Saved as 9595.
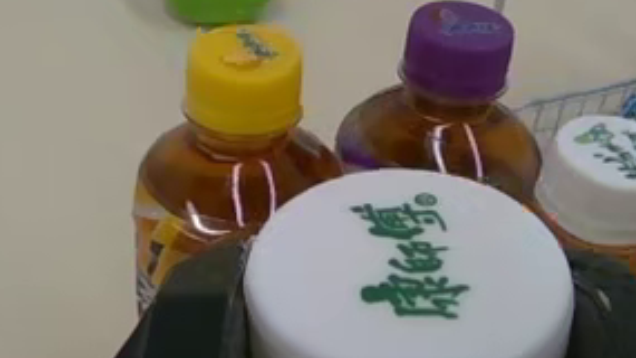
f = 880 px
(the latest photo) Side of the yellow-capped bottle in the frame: left.
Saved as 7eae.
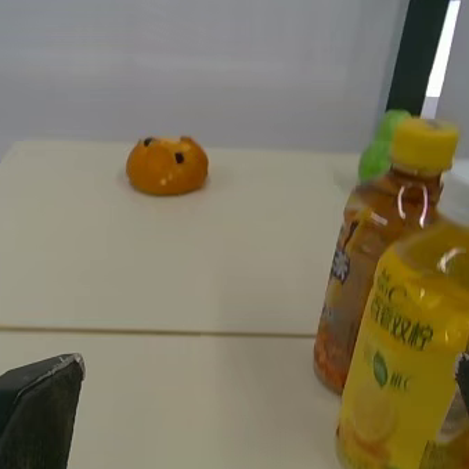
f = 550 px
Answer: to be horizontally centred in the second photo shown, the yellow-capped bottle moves left.
